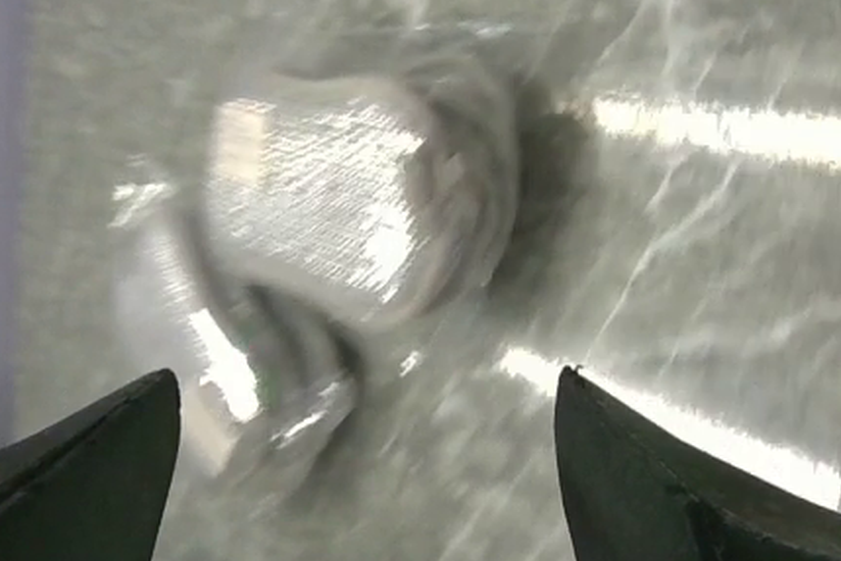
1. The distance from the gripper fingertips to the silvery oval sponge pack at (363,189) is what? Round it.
approximately 13 centimetres
